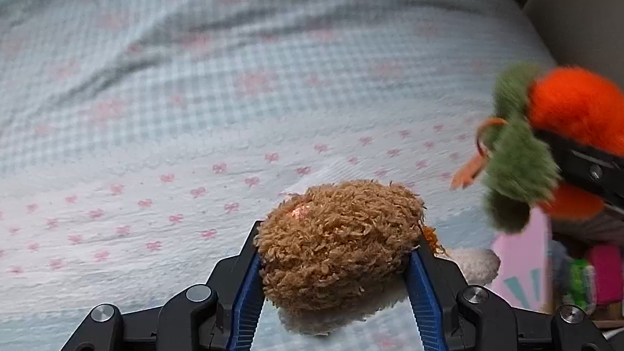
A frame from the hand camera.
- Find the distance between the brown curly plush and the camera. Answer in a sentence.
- I'd say 9.5 centimetres.
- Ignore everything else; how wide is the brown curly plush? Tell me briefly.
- Approximately 5.1 centimetres.
